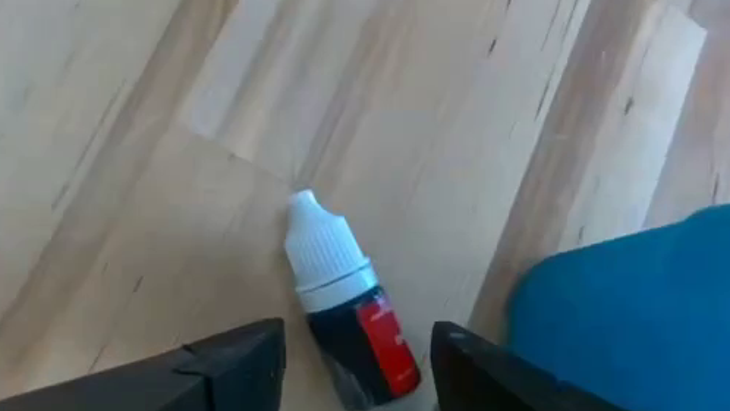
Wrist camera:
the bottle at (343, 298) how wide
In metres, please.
0.016 metres

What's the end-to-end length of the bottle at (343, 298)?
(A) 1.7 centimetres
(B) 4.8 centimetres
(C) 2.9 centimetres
(B)

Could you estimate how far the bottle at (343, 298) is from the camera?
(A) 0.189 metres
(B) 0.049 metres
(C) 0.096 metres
(C)

